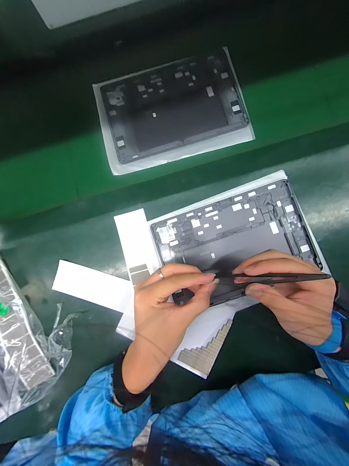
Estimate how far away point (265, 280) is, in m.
0.20
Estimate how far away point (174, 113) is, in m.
0.33
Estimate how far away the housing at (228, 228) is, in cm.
30.5
